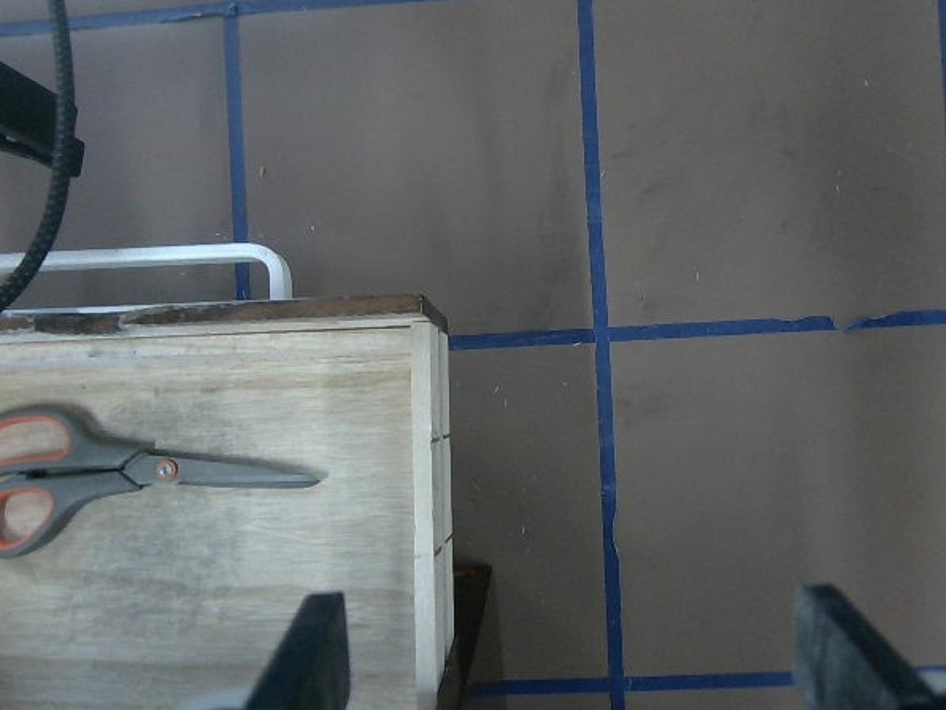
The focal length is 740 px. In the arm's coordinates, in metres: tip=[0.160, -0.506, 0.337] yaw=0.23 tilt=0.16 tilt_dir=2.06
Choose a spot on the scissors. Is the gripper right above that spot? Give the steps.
Scissors: at (57, 466)
Where the gripper would land: (555, 449)
Error right in the picture ≈ -0.263 m
Error up in the picture ≈ 0.007 m (as if seen from straight overhead; perspective puts the point's pixel below the landing spot)
Picture right, in the arm's axes = (cos(yaw), sin(yaw)) = (cos(0.23), sin(0.23)) = (0.974, 0.228)
Picture up, in the arm's axes = (-sin(yaw), cos(yaw)) = (-0.228, 0.974)
Move = error right × picture right + error up × picture up = -0.263 × (0.974, 0.228) + 0.007 × (-0.228, 0.974) = (-0.258, -0.053) m
New position = tip + move = (0.160, -0.506) + (-0.258, -0.053) = (-0.098, -0.559) m
Length of the move = √((-0.258)² + (-0.053)²) = 0.263 m
Lined up (within 0.02 m)? 0.263 ≥ 0.02, so no
